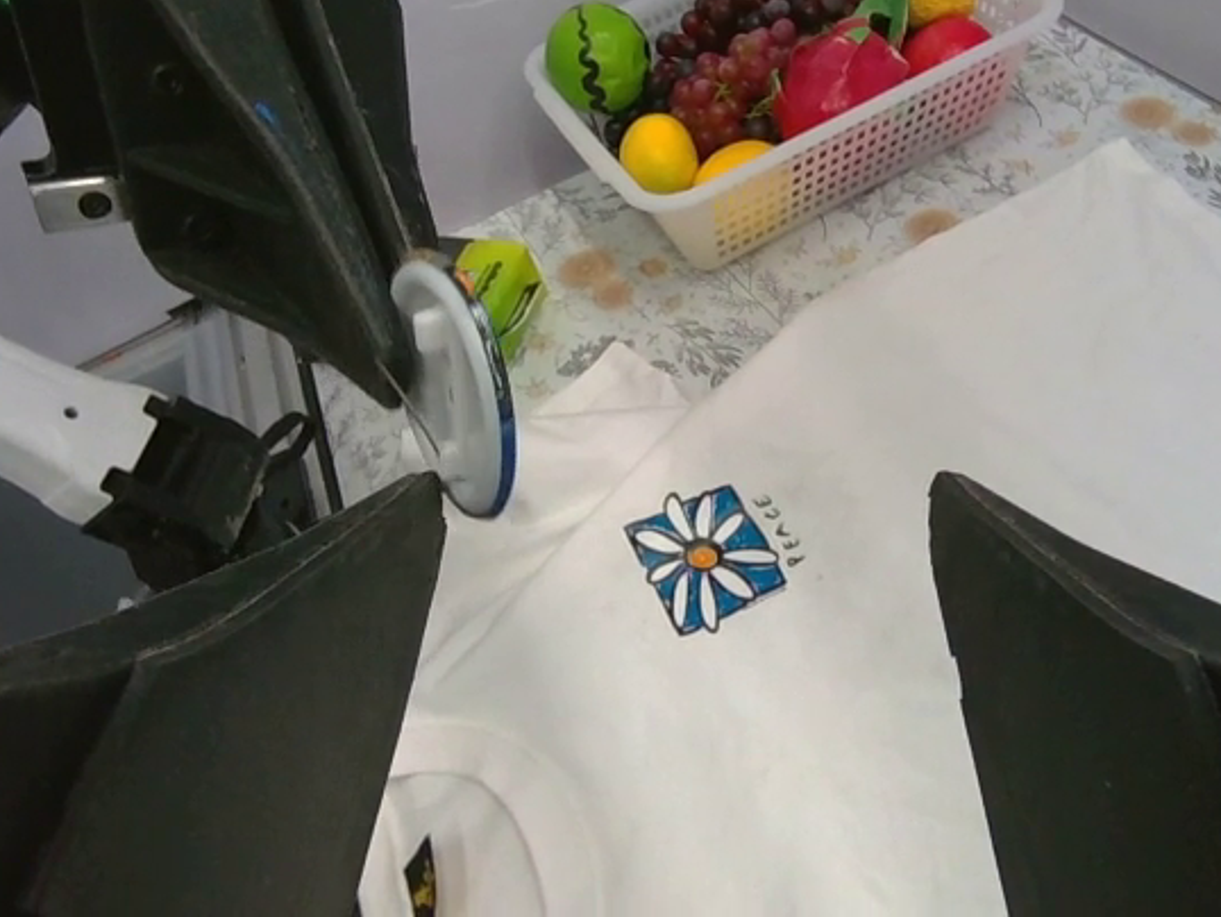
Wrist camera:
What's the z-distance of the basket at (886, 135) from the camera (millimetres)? 627 millimetres
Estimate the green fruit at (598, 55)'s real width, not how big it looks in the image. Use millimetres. 77 millimetres
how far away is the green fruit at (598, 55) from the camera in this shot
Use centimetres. 65.7 centimetres
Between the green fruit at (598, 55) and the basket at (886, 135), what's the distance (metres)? 0.219 metres
